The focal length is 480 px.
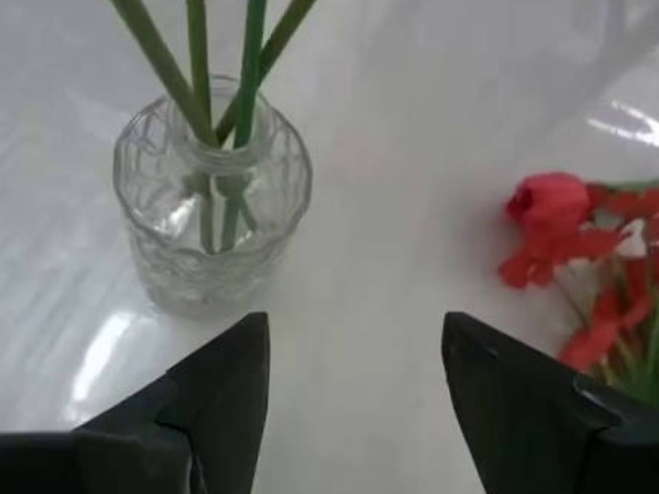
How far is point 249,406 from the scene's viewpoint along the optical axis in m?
0.084

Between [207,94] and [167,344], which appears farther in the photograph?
[167,344]

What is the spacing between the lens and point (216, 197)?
13.7 centimetres

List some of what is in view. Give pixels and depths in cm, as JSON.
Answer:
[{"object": "vase", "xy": [211, 204], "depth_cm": 13.8}]

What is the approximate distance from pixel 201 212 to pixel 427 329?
0.465 feet

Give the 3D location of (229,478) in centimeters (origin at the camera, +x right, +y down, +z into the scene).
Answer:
(-1.5, 3.6, 7.3)

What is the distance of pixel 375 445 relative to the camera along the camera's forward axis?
0.695 ft

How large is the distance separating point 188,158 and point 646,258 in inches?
9.72

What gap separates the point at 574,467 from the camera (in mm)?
62

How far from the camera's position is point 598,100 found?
1.119 feet

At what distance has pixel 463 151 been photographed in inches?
11.42

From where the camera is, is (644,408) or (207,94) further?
(207,94)

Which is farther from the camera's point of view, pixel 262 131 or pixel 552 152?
pixel 552 152

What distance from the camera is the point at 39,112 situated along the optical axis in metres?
0.225

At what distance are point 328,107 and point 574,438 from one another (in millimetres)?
238

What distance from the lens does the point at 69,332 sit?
0.637 ft

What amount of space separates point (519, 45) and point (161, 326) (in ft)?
0.986

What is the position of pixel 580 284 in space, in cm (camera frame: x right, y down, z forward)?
(14.0, 2.1, 27.3)
